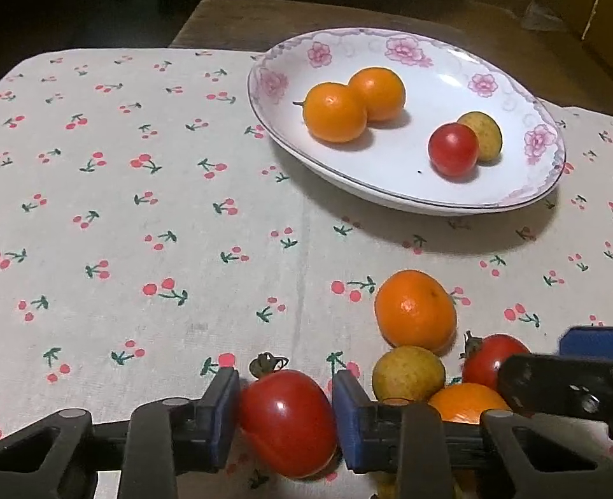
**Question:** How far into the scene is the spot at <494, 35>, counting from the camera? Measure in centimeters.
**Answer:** 111.6cm from the camera.

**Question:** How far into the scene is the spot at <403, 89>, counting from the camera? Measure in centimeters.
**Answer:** 26.8cm from the camera.

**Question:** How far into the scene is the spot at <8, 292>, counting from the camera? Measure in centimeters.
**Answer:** 18.0cm from the camera.

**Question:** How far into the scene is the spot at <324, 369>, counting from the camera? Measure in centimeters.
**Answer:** 17.9cm from the camera.

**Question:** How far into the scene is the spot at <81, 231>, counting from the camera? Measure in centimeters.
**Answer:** 20.9cm from the camera.

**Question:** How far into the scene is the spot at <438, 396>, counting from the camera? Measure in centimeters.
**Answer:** 15.4cm from the camera.

